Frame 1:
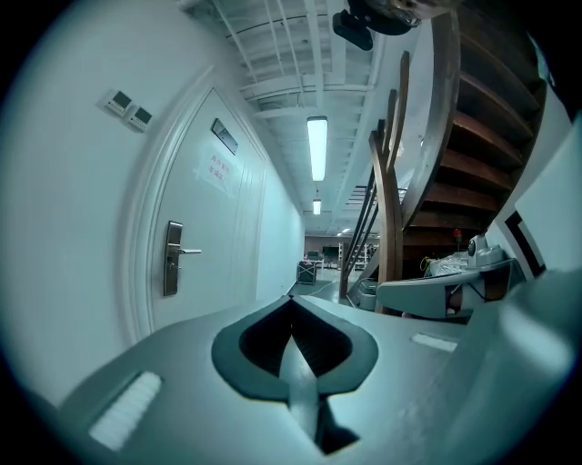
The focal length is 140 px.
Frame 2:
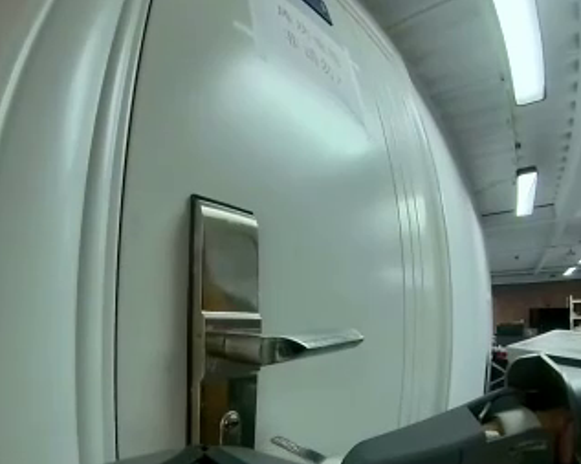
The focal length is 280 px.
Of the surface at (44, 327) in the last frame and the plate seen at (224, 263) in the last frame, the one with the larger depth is the plate seen at (224, 263) in the last frame.
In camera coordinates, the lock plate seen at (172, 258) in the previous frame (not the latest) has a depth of 48.4 centimeters.
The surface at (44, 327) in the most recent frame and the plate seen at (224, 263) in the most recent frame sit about 14.6 centimeters from each other.
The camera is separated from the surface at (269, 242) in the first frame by 165.1 centimeters.
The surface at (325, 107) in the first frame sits 111.4 centimeters from the camera.
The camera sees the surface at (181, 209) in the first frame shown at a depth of 53.3 centimeters.
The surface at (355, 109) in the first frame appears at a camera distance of 106.9 centimeters.
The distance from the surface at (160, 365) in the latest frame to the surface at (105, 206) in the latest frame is 12.2 centimeters.
